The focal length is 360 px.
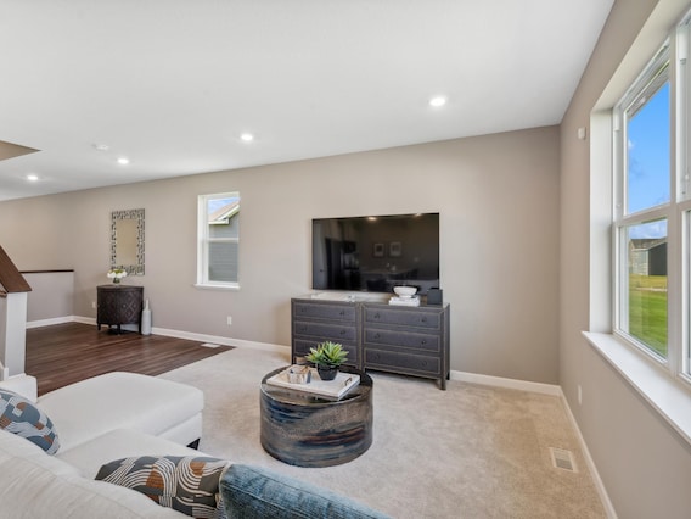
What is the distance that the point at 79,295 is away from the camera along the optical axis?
646cm

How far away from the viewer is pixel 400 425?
2.69 m

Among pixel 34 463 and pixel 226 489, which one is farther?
pixel 34 463

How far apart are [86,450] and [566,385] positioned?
3.32 metres

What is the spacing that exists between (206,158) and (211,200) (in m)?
1.06

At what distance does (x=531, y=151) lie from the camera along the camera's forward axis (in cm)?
344

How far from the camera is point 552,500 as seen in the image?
1929 mm

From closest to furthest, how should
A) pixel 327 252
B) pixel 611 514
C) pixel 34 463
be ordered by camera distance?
1. pixel 34 463
2. pixel 611 514
3. pixel 327 252

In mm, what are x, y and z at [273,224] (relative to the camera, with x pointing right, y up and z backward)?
(-959, 458, -4672)

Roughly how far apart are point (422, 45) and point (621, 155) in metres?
1.31

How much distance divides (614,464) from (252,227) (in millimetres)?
4216

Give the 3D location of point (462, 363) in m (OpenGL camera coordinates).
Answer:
(1.19, -1.06, -3.71)

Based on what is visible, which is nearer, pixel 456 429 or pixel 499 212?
pixel 456 429

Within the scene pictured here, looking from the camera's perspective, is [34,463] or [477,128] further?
[477,128]

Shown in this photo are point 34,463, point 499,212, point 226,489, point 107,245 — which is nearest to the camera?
point 226,489

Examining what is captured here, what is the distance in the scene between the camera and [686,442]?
1090mm

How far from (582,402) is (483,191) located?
2006 mm

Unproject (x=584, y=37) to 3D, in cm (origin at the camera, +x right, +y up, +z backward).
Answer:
(131, 122, -203)

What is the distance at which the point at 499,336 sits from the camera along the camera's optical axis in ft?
11.7

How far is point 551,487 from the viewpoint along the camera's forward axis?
2025 millimetres

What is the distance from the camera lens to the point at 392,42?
6.71 feet

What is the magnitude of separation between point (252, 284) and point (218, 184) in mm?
1536

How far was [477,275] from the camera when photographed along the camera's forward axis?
365cm
